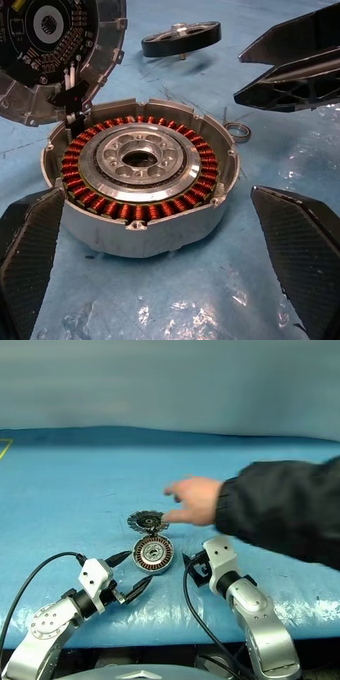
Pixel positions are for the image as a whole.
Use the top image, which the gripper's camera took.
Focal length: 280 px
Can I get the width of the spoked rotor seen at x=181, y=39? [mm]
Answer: 35mm
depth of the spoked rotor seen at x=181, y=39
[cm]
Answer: 26cm
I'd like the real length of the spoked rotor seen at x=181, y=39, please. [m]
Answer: 0.08m
